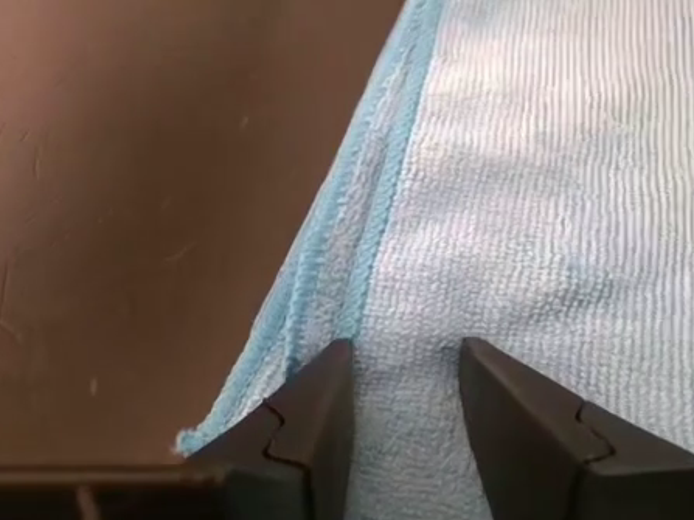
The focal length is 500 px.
**Question:** Does the cloth @ (586, 207) appear on the left or right relative to the tool tip?
A: left
B: right
**Answer:** B: right

**Question:** In the direction the gripper is pointing, how far off is the cloth @ (586, 207)?
A: 1.1 in
B: 2.5 in
**Answer:** A: 1.1 in

